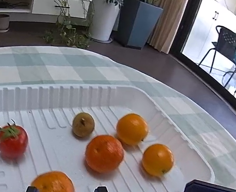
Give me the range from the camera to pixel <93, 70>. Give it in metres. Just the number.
0.425
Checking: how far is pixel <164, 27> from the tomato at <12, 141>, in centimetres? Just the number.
281.0
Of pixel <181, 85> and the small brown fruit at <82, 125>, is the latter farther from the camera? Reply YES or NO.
NO
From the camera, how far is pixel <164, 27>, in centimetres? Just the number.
271.9
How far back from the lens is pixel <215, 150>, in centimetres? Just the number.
33.8
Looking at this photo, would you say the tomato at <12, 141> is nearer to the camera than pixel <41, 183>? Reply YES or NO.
NO
